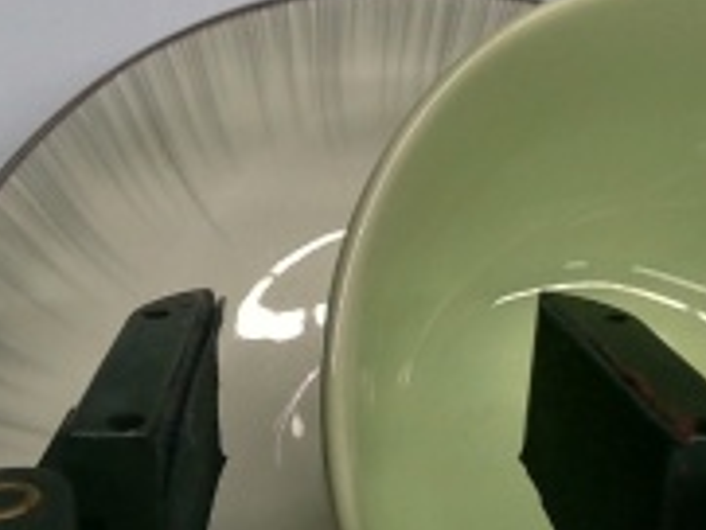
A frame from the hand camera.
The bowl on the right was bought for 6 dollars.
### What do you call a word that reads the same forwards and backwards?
A palindrome

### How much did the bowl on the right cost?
The bowl on the right cost 6 dollars.

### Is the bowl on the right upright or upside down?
Upright

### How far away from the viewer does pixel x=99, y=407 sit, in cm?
7.3 cm

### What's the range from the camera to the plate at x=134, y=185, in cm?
14.6 cm

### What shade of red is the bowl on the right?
It's green, not red

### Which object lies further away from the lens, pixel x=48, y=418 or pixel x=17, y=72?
pixel x=17, y=72

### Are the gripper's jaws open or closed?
Open

